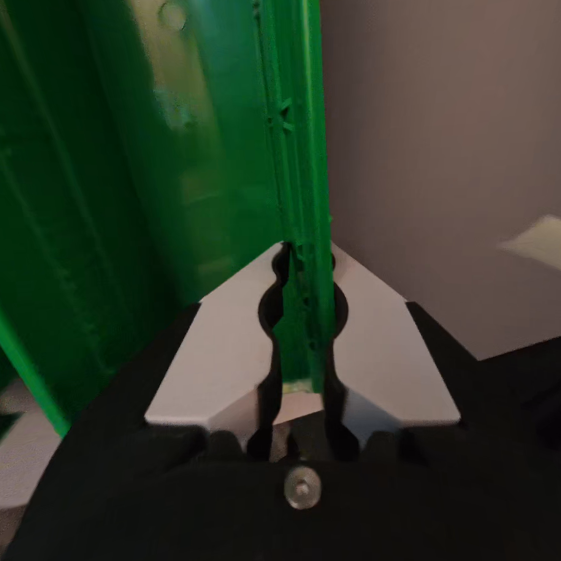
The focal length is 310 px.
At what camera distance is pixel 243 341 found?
82mm

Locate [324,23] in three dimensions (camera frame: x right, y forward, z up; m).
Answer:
(0.023, 0.147, 0.127)

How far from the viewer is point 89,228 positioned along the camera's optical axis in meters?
0.139

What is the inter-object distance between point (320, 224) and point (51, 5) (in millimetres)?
139

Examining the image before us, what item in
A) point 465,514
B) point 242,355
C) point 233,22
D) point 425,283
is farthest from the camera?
point 425,283

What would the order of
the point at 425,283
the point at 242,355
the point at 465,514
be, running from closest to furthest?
the point at 465,514, the point at 242,355, the point at 425,283

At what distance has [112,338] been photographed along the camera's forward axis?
15.0cm

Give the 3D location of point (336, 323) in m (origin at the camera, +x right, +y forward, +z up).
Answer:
(0.020, 0.103, -0.015)

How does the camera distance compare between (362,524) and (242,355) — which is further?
(242,355)

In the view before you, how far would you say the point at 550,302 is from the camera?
0.227m

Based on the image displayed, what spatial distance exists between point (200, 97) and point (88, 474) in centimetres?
15.8

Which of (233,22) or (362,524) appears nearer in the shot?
(362,524)

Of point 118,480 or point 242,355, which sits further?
point 242,355

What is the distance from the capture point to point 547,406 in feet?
0.692

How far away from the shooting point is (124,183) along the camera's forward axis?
0.539 feet

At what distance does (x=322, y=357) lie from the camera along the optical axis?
117 millimetres

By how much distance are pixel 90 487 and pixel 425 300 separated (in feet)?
0.717

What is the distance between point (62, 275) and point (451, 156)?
20.8 cm

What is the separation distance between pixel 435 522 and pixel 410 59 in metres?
0.194

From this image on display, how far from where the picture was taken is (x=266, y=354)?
0.078 metres

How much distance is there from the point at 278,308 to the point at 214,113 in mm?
111

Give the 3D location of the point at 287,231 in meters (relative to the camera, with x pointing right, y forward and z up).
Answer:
(0.005, 0.152, 0.025)

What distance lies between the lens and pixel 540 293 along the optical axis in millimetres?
223
